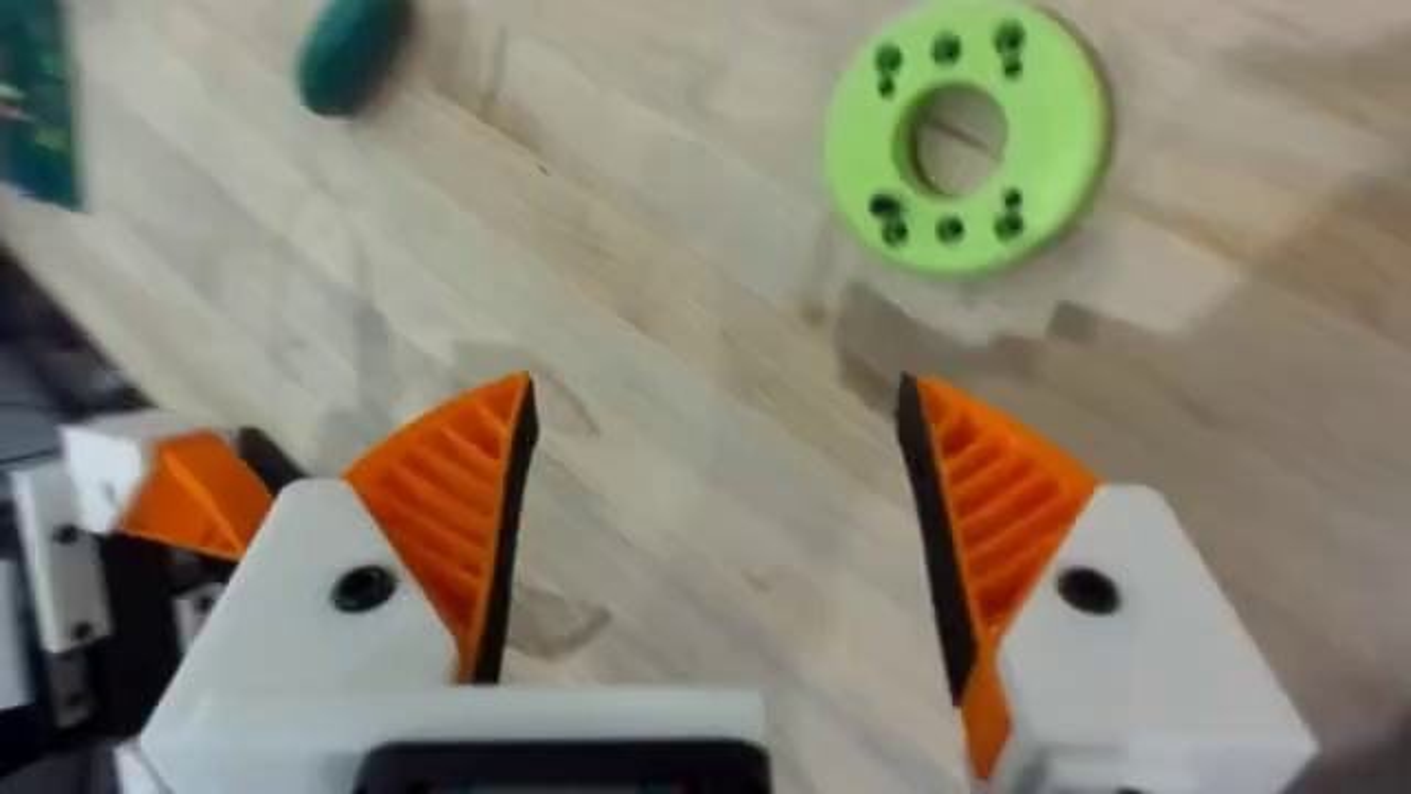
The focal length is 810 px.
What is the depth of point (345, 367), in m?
0.509
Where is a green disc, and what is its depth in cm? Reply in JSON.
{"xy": [986, 45], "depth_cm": 25.6}
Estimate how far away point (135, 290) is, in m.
0.657
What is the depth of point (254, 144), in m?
0.530
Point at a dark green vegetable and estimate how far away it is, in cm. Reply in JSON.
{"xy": [349, 51], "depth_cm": 41.5}
